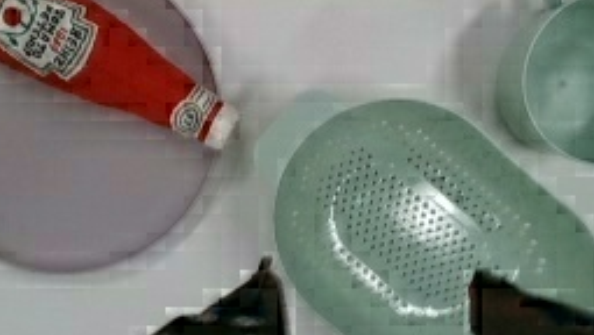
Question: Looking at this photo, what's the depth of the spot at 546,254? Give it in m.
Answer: approximately 0.566 meters

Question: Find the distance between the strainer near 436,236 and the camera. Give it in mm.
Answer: approximately 569 millimeters

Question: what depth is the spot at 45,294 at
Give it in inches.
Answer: approximately 22.2 inches

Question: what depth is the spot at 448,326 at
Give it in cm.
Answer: approximately 56.4 centimeters

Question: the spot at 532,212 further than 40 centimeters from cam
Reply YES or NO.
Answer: YES

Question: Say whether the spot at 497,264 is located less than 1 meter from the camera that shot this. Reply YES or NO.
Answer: YES

